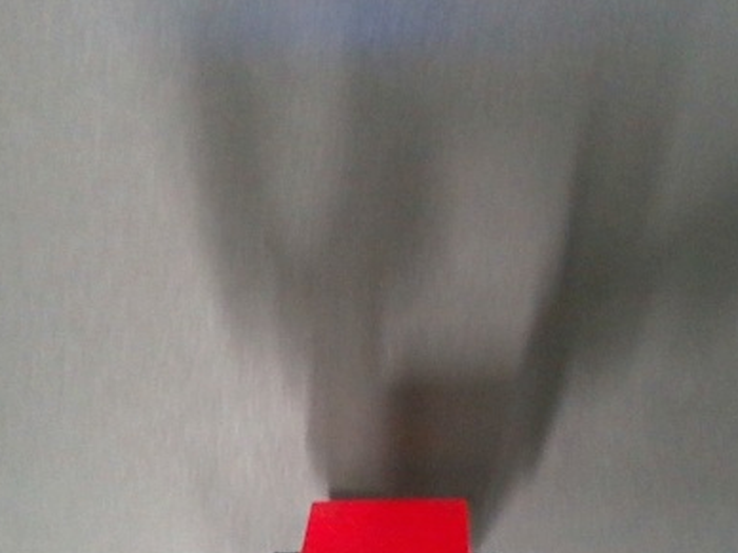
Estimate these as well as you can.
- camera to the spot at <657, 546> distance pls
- 175mm.
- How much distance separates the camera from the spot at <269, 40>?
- 136mm.
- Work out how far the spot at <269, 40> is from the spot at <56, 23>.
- 37mm.
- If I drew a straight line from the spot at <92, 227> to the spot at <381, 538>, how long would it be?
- 84mm.
